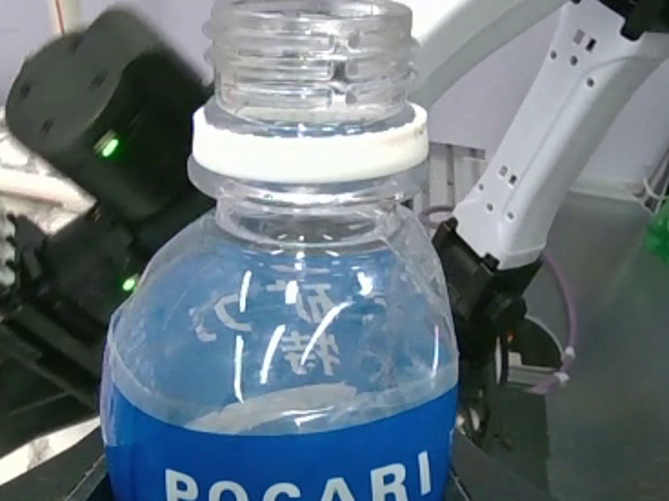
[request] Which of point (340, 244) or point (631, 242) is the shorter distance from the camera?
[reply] point (340, 244)
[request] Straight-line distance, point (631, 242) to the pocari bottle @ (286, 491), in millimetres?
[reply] 819
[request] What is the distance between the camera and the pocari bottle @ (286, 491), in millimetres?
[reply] 83
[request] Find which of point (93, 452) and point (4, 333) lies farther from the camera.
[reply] point (4, 333)
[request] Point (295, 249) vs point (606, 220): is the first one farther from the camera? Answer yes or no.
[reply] no
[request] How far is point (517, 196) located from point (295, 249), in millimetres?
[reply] 460
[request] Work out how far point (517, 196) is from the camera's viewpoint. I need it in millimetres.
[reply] 527
